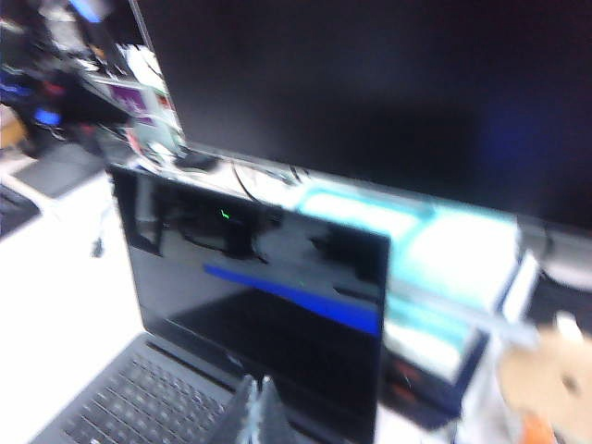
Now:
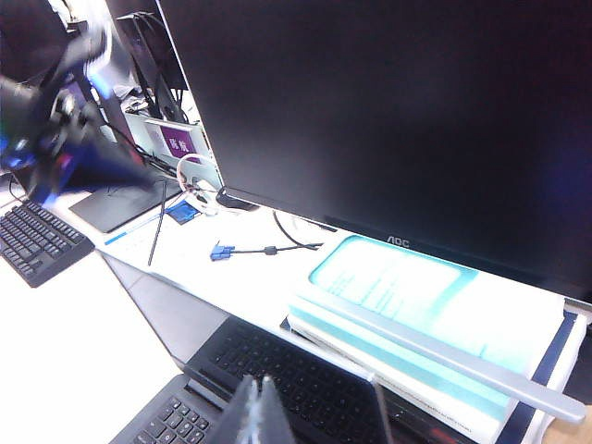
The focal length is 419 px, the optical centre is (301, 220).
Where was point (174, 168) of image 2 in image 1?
[125, 132]
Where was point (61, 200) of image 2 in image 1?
[2, 166]
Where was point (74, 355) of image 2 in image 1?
[24, 320]
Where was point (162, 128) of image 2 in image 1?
[113, 87]
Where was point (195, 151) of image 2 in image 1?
[148, 111]
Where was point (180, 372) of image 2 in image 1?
[144, 329]
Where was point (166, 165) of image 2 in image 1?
[117, 128]
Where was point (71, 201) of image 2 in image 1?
[13, 167]
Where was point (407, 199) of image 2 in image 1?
[374, 138]
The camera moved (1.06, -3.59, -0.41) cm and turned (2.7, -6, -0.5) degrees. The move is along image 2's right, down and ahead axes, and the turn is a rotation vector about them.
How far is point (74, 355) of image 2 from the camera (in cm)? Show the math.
Same point in image 1: (24, 320)
Lens distortion: small
With the camera's turn undone = (24, 320) rotated by (-2.7, 6, 0.5) degrees = (80, 332)
Parallax in y = 332 - 355 = -23 px
Pixels from centre = 332 - 220 = 112 px
Depth = (focal length * move down - pixels from centre * move ahead) / parallax = (419 * (-3.59) - 112 * (-0.41)) / (-23) = (-1504.21 - (-45.92)) / (-23) = -1458.29 / (-23) = 63.4 cm
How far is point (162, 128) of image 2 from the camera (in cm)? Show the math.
Same point in image 1: (113, 87)
Lens distortion: small
With the camera's turn undone = (113, 87) rotated by (-2.7, 6, 0.5) degrees = (167, 112)
Parallax in y = 112 - 128 = -16 px
Pixels from centre = 112 - 220 = -108 px
Depth = (focal length * move down - pixels from centre * move ahead) / parallax = (419 * (-3.59) - (-108) * (-0.41)) / (-16) = (-1504.21 - 44.28) / (-16) = -1548.49 / (-16) = 96.8 cm
